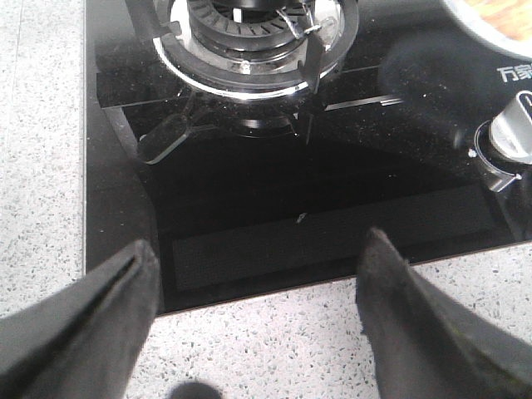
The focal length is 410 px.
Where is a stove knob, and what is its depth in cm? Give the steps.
Location: (510, 129)
Edge pixels: (510, 101), (510, 160)
Size in the image = 160 - 101 = 59 px
Real size: about 4.1 cm
Depth = focal length * real size / size in the image = 410 * 4.1 / 59 = 28.5 cm
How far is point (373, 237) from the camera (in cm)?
10.9
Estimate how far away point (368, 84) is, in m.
0.341
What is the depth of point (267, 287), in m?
0.261
